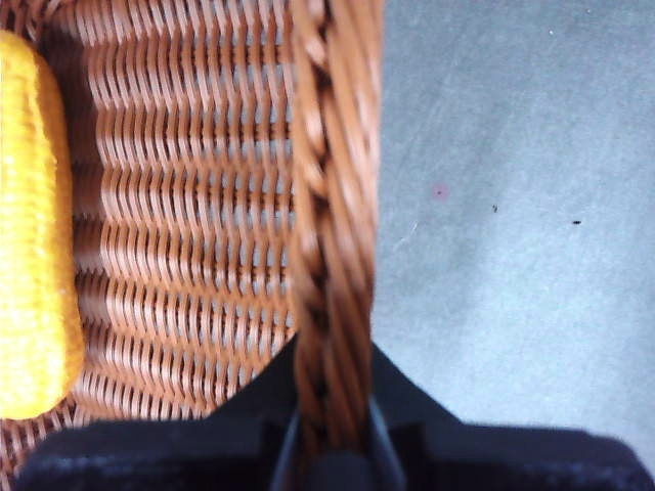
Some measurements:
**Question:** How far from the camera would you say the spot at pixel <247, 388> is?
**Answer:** About 9.1 centimetres.

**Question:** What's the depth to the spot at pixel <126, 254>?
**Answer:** About 19.2 centimetres.

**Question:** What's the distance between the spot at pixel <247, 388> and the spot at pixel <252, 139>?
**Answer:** About 10.5 centimetres.

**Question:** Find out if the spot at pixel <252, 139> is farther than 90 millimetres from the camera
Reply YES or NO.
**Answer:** YES.

